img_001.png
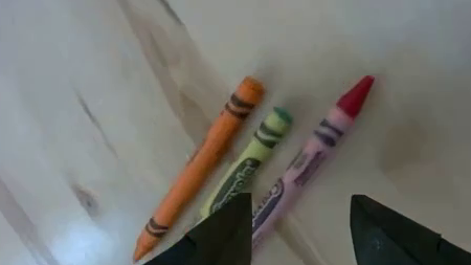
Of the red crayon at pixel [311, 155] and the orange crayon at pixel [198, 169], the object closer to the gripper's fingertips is the red crayon.
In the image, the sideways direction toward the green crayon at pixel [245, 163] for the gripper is left.
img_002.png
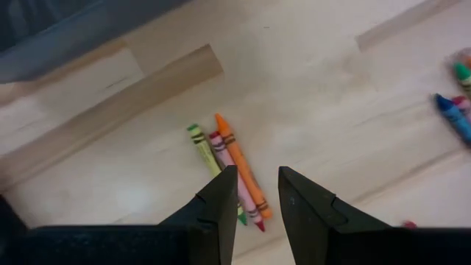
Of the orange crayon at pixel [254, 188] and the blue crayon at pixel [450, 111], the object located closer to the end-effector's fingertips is the orange crayon.
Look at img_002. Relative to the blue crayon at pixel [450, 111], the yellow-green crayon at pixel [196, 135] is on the left in the image.
